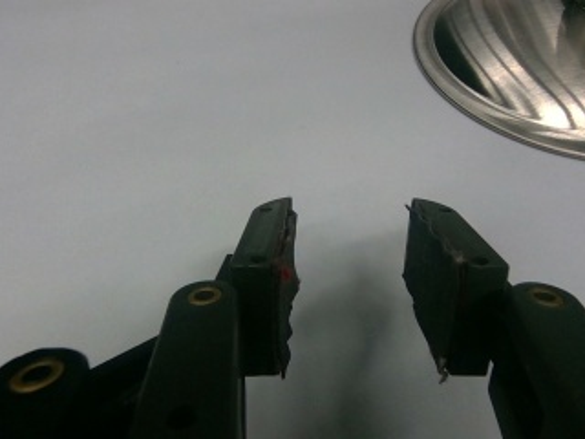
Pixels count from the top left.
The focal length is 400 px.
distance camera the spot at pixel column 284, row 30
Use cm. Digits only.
20.7
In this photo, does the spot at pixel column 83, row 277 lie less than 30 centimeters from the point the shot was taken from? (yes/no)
yes
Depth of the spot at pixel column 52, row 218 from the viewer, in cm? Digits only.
14.9
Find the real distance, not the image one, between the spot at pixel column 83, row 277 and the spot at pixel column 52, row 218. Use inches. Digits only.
1.2
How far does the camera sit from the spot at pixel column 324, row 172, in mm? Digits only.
147
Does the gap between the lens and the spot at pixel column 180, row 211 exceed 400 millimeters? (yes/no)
no
